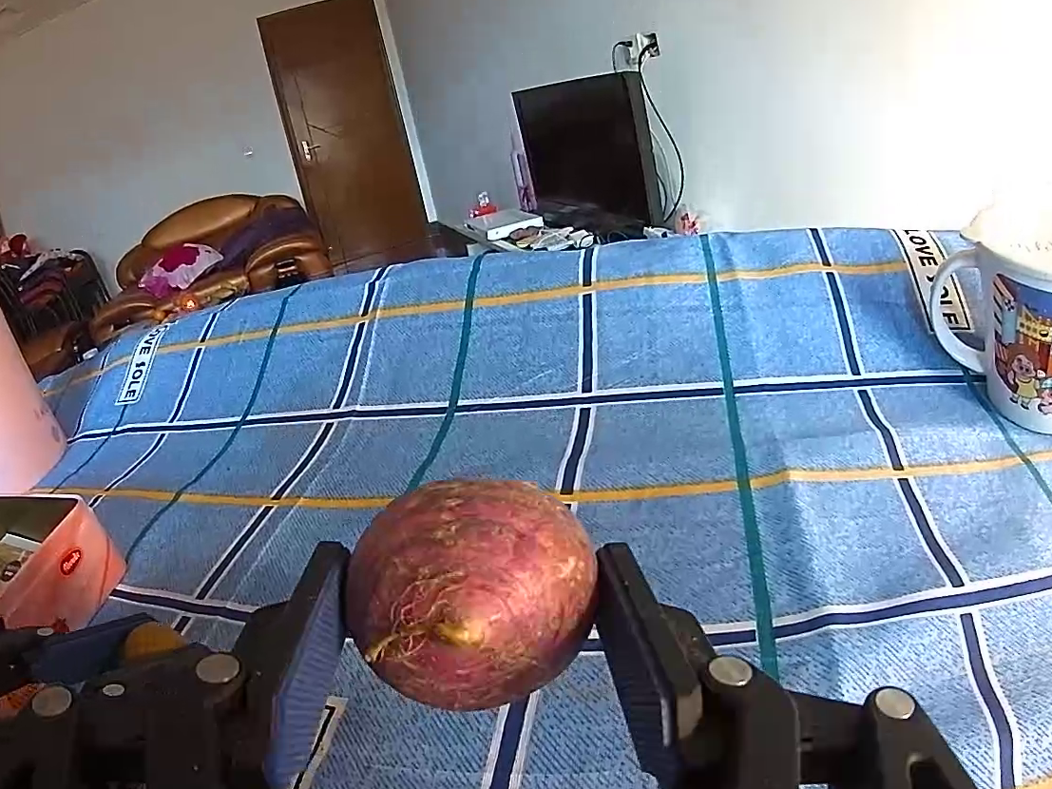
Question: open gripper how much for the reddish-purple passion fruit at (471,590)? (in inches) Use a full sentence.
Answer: A gripper closing on the reddish-purple passion fruit at (471,590) needs an opening of about 1.8 in.

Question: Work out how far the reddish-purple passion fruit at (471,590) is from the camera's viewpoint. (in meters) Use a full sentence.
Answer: In this image, the depth of the reddish-purple passion fruit at (471,590) is roughly 0.090 m.

